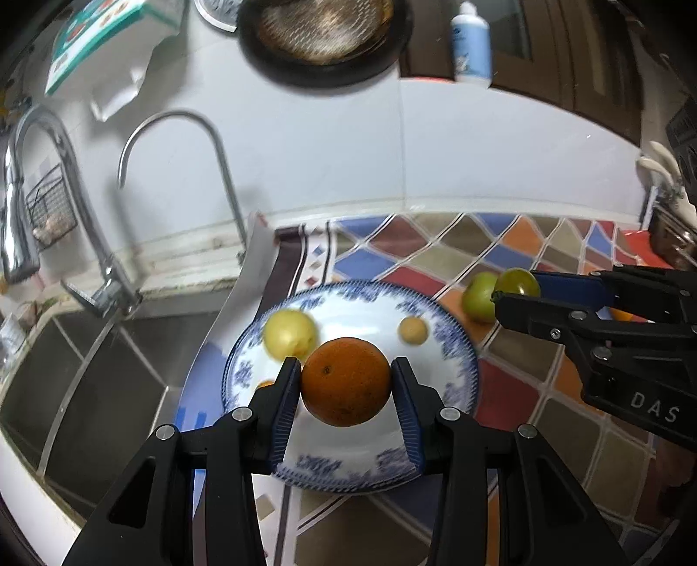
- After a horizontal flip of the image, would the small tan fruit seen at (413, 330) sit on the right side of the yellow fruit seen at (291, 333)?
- no
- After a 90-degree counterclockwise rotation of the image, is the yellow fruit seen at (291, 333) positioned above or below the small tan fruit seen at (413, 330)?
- below
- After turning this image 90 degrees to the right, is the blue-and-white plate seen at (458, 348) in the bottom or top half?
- bottom
